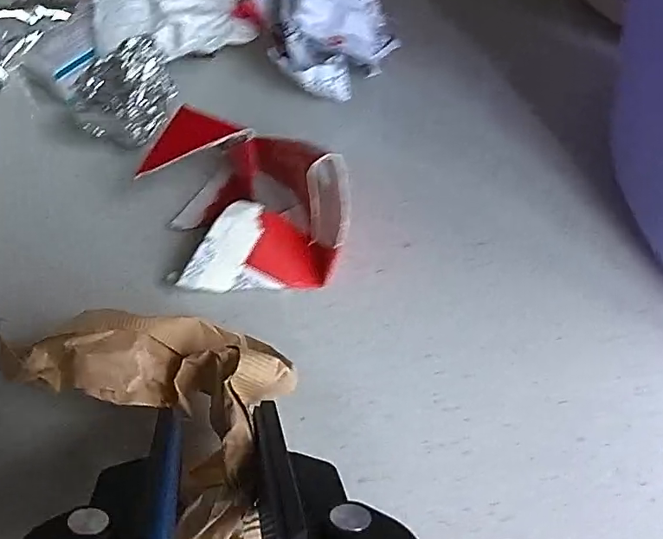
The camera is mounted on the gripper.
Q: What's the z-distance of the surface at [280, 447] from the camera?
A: 99 mm
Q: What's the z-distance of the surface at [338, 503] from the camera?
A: 85 mm
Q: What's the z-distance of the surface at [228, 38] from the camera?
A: 228 mm
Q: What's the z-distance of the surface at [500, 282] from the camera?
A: 169 mm
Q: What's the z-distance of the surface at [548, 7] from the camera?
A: 277 mm
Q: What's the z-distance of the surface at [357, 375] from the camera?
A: 153 mm
